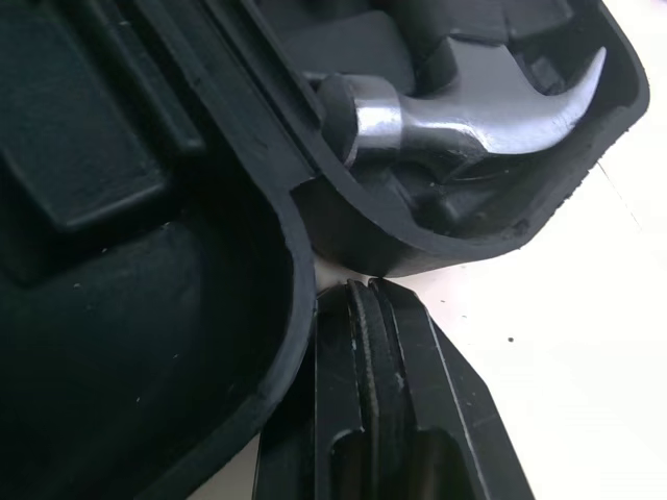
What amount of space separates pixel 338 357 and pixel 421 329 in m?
0.016

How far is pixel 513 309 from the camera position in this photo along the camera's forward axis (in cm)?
12.1

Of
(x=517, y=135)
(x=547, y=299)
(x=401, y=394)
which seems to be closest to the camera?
(x=401, y=394)

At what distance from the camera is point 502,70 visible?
0.109m

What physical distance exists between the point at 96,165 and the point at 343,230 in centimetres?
4.5

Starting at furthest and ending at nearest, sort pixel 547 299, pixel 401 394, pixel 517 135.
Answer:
pixel 547 299, pixel 517 135, pixel 401 394

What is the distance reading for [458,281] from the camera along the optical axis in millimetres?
118

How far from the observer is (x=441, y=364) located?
0.212 feet

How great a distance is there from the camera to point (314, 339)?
69 millimetres

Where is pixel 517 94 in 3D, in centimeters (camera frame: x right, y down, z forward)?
(4.9, -4.2, 10.8)

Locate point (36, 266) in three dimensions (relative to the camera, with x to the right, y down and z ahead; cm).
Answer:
(-5.0, 0.3, 6.8)

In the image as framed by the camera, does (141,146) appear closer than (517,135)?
Yes

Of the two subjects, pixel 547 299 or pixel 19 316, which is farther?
pixel 547 299

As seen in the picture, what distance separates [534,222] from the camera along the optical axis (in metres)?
0.092

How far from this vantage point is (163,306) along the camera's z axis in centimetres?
7.5

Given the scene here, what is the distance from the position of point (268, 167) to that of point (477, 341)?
0.259 ft

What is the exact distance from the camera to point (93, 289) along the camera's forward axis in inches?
2.83

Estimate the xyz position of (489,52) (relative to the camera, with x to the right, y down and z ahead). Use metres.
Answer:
(0.043, -0.054, 0.110)

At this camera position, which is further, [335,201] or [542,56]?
[542,56]

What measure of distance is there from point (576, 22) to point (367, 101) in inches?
3.82

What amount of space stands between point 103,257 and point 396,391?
0.181ft

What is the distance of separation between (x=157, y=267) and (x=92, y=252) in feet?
0.036

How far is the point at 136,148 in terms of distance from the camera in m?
0.071
